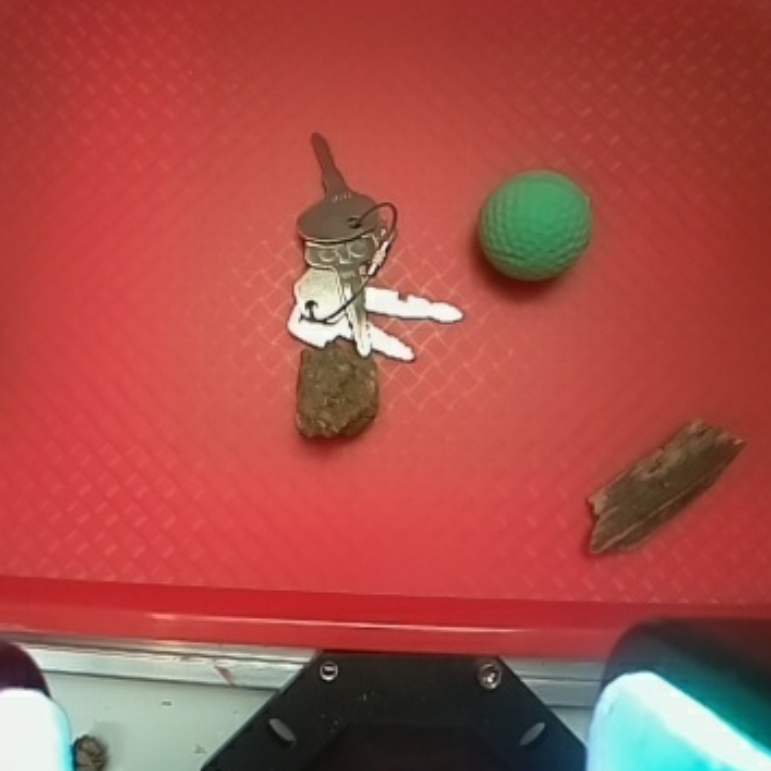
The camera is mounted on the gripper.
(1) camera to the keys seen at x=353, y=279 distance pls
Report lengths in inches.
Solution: 11.8 in
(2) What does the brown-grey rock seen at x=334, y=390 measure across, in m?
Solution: 0.033 m
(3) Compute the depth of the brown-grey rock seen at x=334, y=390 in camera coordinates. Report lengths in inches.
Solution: 11.4 in
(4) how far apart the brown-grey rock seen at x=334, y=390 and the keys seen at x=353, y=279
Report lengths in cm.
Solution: 4.9 cm
